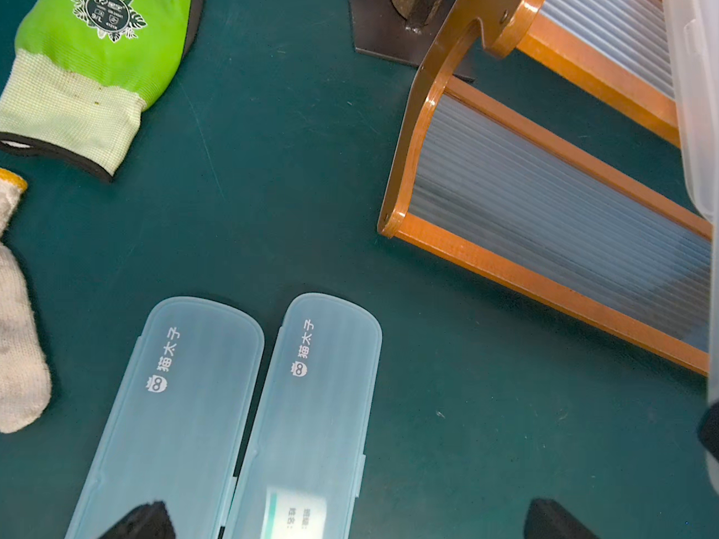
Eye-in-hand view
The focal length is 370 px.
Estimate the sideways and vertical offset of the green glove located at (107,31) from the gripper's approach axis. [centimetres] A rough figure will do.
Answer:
left: 17 cm, then up: 12 cm
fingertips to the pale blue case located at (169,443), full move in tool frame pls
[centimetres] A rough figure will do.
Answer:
left: 10 cm, then down: 8 cm, then forward: 9 cm
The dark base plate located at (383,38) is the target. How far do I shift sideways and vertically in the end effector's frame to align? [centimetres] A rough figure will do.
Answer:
right: 3 cm, then up: 13 cm
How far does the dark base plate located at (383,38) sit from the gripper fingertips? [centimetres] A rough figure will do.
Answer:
about 40 cm
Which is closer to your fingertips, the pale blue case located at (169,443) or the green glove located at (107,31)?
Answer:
the pale blue case
